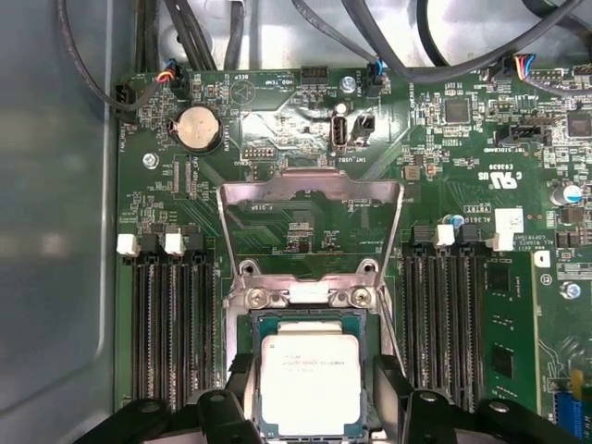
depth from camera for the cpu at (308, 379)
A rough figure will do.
158 millimetres
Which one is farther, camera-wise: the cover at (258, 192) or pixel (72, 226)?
The cover at (258, 192)
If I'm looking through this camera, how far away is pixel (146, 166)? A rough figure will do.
174 millimetres
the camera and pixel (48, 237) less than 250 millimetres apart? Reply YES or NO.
YES
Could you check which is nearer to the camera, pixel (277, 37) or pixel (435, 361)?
Pixel (435, 361)
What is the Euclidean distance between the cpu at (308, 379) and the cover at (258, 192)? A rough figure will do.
86 millimetres
